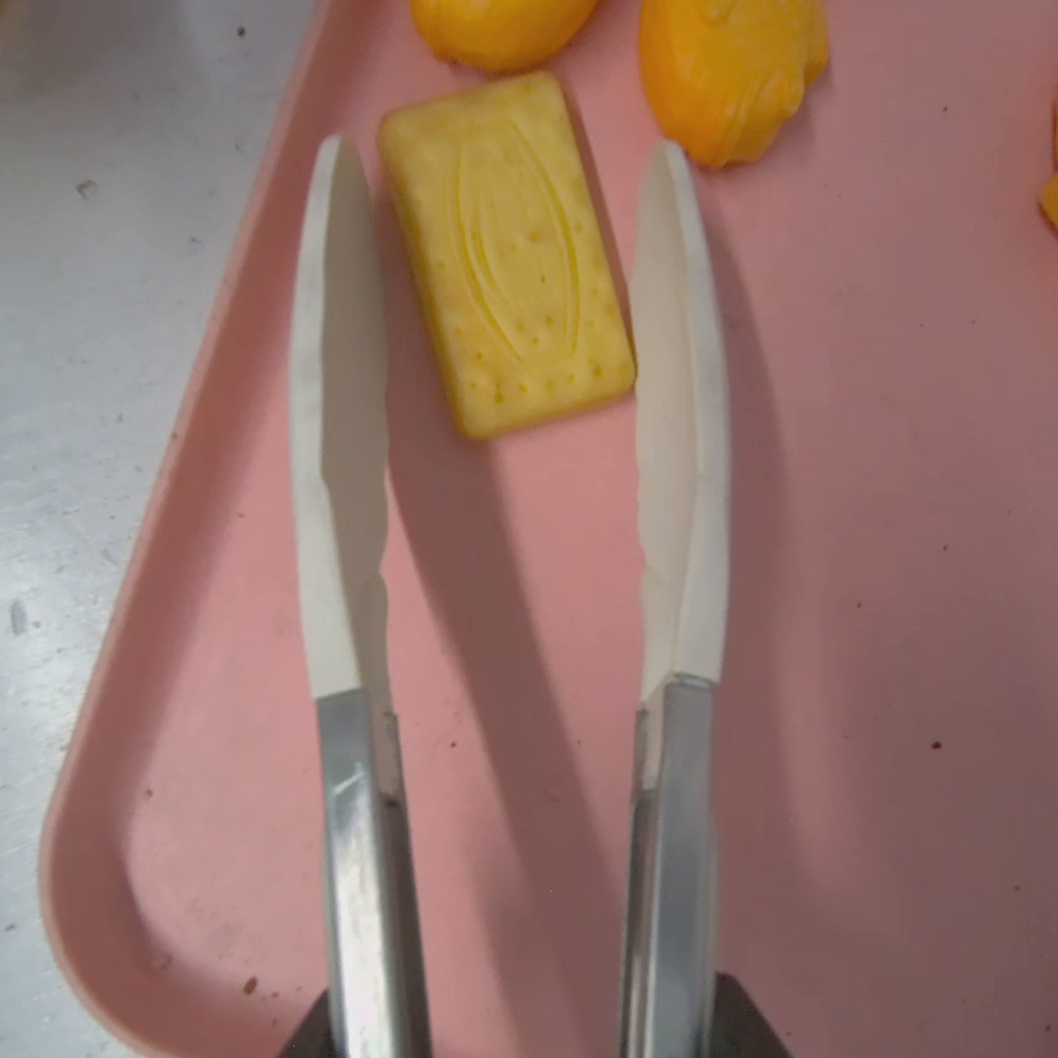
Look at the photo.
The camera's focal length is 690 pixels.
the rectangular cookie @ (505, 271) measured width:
3.7 centimeters
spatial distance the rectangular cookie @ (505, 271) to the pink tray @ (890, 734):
11.7 centimeters
